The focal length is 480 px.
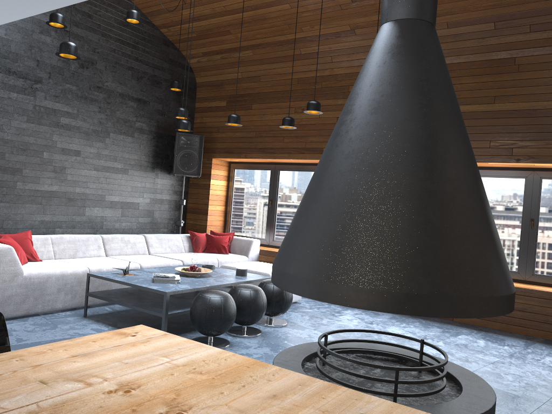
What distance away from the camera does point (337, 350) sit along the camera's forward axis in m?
2.74

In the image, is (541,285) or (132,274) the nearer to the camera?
(132,274)

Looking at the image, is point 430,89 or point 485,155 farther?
point 485,155

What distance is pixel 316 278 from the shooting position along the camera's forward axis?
205 centimetres

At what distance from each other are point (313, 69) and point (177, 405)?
21.3 ft

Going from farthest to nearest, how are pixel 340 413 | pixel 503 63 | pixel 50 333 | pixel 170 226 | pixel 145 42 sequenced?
pixel 170 226, pixel 145 42, pixel 503 63, pixel 50 333, pixel 340 413

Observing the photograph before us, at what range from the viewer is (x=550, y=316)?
5.30m

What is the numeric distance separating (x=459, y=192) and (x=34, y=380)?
68.1 inches

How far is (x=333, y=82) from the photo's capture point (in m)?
6.95

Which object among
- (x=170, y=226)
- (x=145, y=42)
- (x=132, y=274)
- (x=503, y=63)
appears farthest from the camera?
(x=170, y=226)

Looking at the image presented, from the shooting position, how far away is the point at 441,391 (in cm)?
236

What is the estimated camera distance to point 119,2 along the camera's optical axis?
702 centimetres

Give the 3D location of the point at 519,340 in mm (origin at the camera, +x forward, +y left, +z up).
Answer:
(5160, -2627, -1451)

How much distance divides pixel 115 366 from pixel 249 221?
6.85 metres

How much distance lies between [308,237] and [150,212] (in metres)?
6.00

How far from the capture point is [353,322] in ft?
17.7

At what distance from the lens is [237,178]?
845 centimetres

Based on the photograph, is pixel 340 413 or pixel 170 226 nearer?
pixel 340 413

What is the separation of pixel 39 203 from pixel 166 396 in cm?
573

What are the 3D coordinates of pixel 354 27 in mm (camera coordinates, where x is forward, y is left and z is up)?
(6342, -1048, 2372)

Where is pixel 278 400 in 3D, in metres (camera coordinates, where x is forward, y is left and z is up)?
(1.27, -0.01, -0.52)

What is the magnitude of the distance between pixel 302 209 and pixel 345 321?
3383 millimetres

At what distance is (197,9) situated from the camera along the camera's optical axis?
694 centimetres
